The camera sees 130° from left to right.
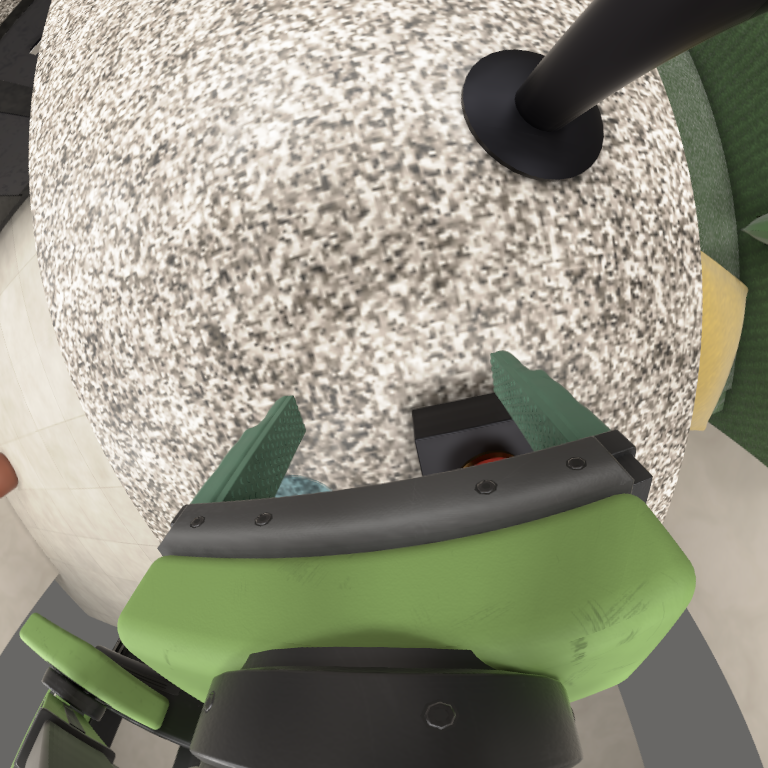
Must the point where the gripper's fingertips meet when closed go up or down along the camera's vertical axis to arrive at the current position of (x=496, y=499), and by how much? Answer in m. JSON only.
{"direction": "down", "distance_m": 0.017}

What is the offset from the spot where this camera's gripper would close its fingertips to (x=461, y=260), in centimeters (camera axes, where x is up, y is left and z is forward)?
(9.6, -5.1, 4.6)

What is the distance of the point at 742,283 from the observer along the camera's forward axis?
460 mm

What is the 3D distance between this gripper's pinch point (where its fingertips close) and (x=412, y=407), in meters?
0.09

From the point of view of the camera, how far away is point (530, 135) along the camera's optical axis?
0.595ft

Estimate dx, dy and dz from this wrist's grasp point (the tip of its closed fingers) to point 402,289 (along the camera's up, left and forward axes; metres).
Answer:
(0.075, -0.008, 0.056)

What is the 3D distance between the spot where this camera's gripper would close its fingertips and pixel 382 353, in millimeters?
80

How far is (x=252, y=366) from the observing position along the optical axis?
0.875 ft

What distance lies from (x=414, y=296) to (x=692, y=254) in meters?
0.28

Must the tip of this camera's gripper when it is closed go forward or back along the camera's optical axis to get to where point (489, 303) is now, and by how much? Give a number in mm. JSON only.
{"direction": "forward", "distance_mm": 57}

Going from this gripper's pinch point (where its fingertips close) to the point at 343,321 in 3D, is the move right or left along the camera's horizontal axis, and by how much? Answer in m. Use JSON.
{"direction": "left", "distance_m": 0.036}

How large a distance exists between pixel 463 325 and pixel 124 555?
3.00 meters

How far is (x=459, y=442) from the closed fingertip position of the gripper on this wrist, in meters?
0.07

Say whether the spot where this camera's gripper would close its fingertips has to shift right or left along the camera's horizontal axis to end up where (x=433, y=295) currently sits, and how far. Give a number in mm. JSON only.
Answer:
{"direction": "right", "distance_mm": 31}

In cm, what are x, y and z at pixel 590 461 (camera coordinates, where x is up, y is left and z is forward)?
(-1.7, -4.4, 6.2)

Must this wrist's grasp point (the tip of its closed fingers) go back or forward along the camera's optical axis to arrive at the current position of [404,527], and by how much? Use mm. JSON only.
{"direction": "back", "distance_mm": 125}

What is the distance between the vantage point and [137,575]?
195.6 cm

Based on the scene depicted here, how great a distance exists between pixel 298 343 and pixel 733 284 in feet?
2.95

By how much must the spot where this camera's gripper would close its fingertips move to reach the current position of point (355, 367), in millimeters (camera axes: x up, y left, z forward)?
(18, 28, 79)

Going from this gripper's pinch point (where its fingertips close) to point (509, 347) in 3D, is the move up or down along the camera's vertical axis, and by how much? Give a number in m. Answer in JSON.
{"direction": "up", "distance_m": 0.034}
